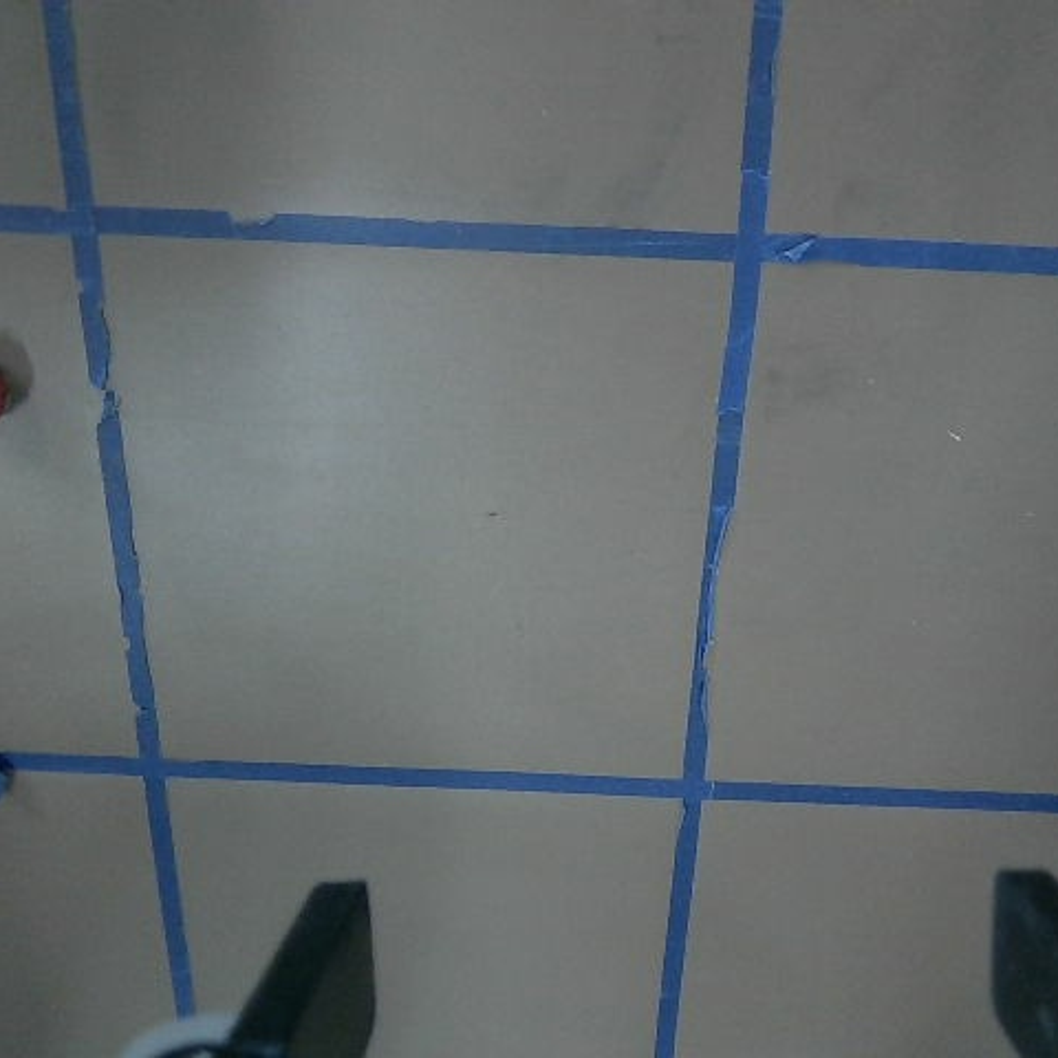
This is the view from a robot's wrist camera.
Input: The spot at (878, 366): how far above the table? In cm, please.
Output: 0.0 centimeters.
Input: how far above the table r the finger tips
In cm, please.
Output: 25.7 centimeters.
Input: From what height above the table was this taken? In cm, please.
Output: 38.4 centimeters.
